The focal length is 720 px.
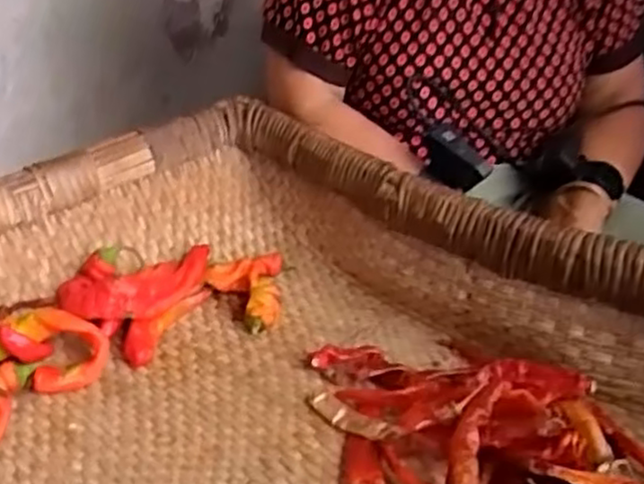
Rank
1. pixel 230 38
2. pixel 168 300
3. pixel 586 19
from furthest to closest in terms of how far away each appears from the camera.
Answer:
pixel 230 38 > pixel 586 19 > pixel 168 300

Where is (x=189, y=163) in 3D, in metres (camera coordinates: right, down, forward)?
(-0.119, -0.071, 0.635)

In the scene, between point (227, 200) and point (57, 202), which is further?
point (227, 200)

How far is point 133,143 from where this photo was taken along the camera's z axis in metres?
0.599

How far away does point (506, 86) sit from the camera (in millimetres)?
788

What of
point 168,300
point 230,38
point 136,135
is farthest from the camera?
point 230,38

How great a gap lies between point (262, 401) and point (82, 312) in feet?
0.464

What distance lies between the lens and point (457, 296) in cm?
56.7

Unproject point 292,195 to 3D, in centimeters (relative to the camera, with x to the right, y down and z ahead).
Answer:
(-2.9, -4.3, 66.6)

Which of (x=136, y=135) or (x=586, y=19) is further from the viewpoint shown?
(x=586, y=19)

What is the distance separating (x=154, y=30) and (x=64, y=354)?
3.362ft

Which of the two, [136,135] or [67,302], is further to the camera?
[136,135]

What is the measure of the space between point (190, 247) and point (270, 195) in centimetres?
10.5

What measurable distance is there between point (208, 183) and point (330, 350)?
208 mm

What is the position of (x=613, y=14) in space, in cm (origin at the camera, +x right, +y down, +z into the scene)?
(29.4, -23.6, 80.4)

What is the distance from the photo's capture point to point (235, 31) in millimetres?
1630

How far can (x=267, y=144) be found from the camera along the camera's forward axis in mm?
643

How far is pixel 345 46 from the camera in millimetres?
749

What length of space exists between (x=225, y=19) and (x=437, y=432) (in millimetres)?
1343

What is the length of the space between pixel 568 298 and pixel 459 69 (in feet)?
1.067

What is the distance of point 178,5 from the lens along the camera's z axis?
1.431 meters

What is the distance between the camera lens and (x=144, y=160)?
0.601 metres

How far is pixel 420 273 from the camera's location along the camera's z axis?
583mm
